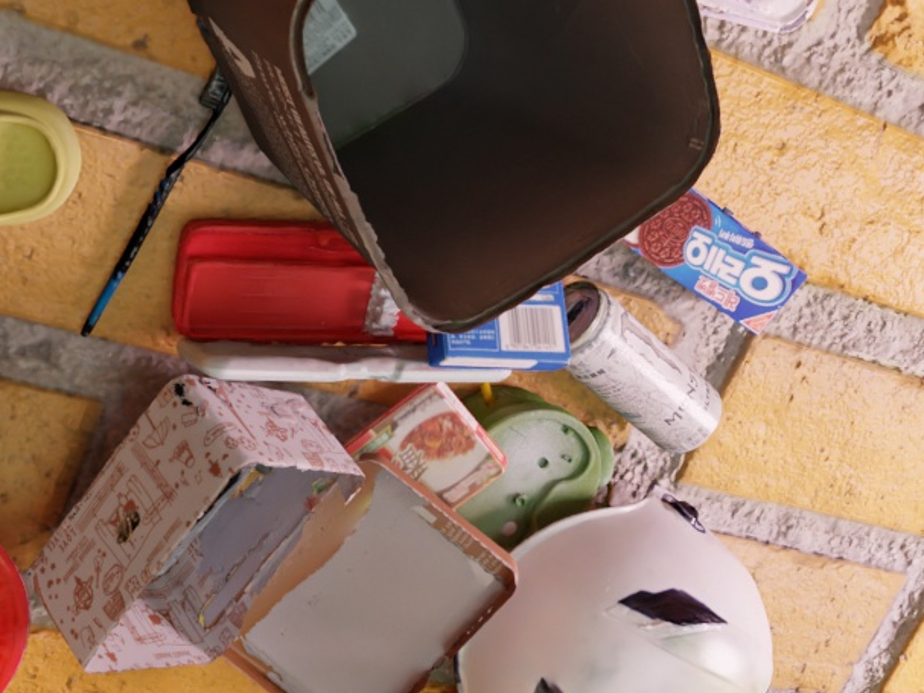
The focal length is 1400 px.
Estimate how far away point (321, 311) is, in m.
0.80
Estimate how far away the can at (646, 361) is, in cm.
96.2
